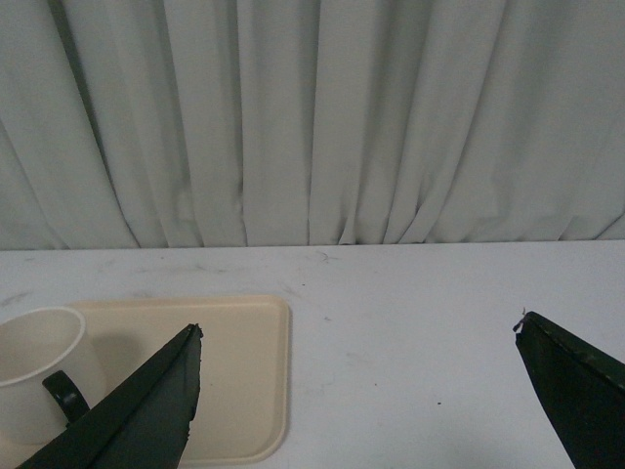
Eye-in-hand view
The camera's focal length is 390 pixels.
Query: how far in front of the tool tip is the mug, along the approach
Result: 14.1 cm
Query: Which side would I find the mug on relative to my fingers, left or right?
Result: left
